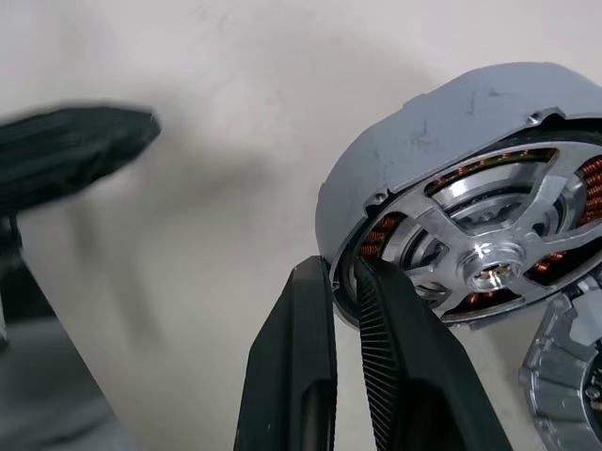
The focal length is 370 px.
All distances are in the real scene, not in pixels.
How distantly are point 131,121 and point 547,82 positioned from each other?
0.131 meters

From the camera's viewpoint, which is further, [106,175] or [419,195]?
[106,175]

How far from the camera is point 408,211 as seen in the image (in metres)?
0.085

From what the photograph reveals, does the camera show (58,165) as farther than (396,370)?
Yes

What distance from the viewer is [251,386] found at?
0.198 ft

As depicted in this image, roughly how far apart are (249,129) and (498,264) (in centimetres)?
16.0

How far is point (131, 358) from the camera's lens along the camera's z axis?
7.08 inches

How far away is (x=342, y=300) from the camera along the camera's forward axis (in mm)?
103

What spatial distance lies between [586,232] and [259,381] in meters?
0.091

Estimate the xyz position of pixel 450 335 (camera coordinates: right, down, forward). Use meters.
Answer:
(0.028, 0.020, 0.067)

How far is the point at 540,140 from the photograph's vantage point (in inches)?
2.95

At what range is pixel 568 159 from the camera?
8.0 cm

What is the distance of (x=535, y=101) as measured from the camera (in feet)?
0.233

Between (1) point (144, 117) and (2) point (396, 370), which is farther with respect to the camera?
(1) point (144, 117)

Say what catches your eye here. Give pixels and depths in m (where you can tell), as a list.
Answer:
- spoked rotor (489, 244): 0.092 m
- lid (560, 371)
- motor housing (452, 168): 0.075 m

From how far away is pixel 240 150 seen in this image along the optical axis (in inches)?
8.31

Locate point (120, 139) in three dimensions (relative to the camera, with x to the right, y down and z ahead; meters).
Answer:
(-0.064, -0.032, 0.135)

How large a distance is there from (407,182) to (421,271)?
0.034 m
